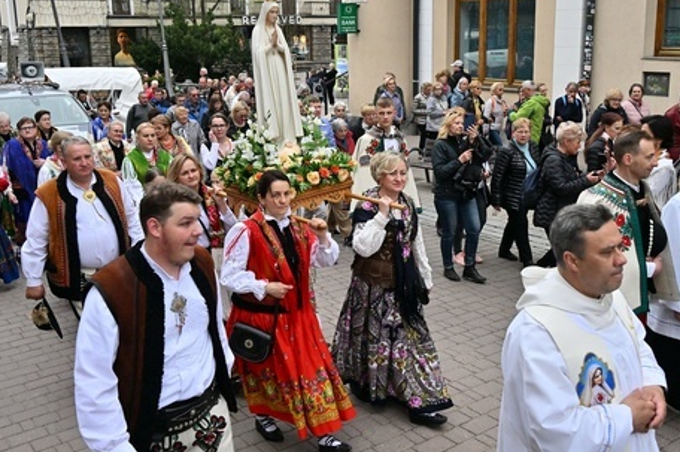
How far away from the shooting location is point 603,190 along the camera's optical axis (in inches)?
185

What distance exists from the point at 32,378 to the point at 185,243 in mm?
4083

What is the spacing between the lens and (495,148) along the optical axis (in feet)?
28.5

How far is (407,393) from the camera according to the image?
5209 mm

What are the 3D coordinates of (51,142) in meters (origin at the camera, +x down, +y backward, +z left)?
(-0.77, -6.72, 2.64)

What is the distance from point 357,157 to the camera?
351 inches

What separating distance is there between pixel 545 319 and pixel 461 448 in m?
2.68

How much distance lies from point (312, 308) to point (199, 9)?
3944cm

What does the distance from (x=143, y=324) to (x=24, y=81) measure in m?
15.0

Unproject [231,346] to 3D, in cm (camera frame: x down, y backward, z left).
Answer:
(74, -452, 66)

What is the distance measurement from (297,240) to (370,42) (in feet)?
55.9

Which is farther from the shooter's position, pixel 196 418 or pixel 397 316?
pixel 397 316

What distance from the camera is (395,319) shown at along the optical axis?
5.09 m

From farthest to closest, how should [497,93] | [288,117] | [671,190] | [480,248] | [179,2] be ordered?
[179,2]
[497,93]
[480,248]
[288,117]
[671,190]

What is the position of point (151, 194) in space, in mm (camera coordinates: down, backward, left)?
(-135, -3123, 801)

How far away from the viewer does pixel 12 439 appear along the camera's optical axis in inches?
211

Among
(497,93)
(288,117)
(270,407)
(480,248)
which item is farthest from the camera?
(497,93)

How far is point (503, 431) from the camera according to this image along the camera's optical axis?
2760mm

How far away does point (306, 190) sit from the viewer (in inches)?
209

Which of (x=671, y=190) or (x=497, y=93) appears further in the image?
(x=497, y=93)

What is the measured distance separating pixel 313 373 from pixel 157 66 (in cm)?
3073

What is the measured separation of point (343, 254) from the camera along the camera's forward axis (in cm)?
949

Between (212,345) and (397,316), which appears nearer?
(212,345)
